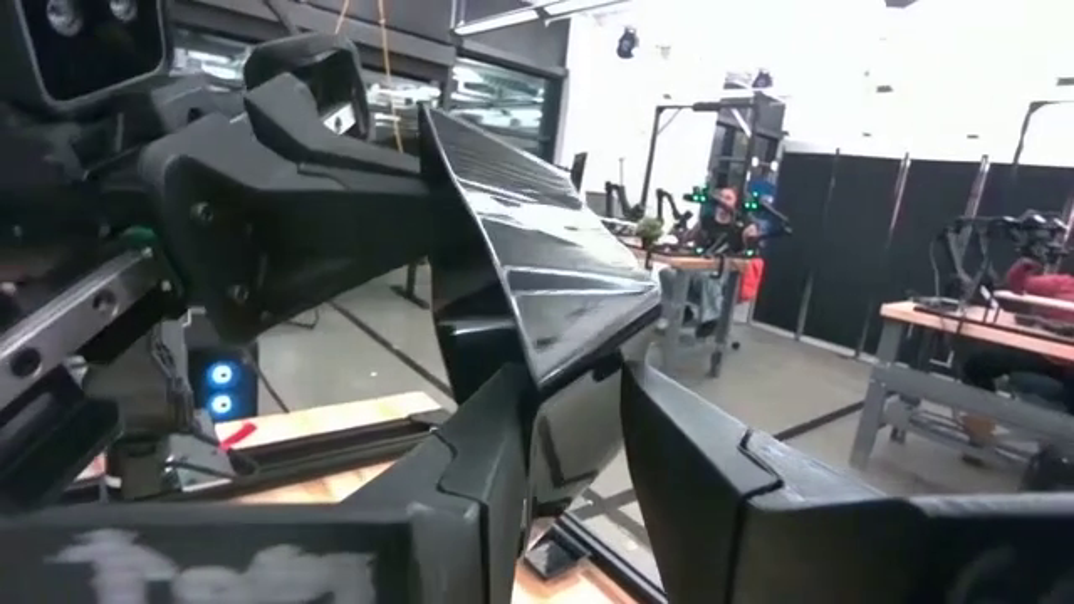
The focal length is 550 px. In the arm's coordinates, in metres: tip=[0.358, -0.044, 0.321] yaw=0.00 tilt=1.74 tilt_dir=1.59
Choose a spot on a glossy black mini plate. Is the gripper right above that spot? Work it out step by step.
Glossy black mini plate: at (537, 267)
Going straight down, the gripper lands at: (588, 391)
Error right in the image ≈ -0.013 m
Error up in the image ≈ 0.000 m
Image right, in the arm's axes = (cos(yaw), sin(yaw)) = (cos(0.00), sin(0.00)) = (1.000, 0.000)
Image up, in the arm's axes = (-sin(yaw), cos(yaw)) = (0.000, 1.000)
Move = error right * image right + error up * image up = -0.013 * (1.000, 0.000) + 0.000 * (0.000, 1.000) = (-0.013, 0.000) m
Target = tip + move = (0.358, -0.044) + (-0.013, 0.000) = (0.345, -0.044) m
Distance to move = sqrt((-0.013)^2 + 0.000^2) = 0.013 m
Lined up (within 0.02 m)? 0.013 < 0.02, so yes
